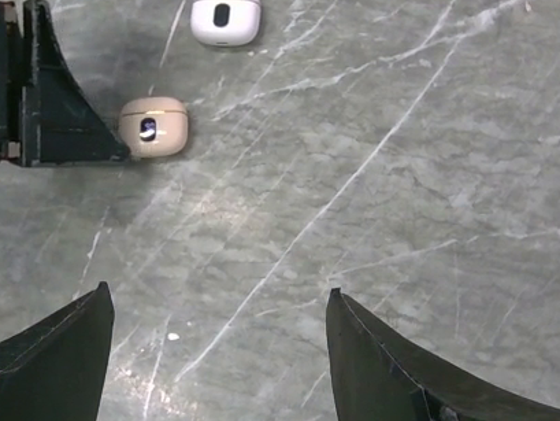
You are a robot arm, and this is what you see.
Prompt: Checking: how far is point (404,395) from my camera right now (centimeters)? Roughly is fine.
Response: Depth: 8 cm.

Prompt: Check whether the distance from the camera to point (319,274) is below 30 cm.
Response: no

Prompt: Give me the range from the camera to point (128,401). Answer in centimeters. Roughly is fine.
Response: 39 cm.

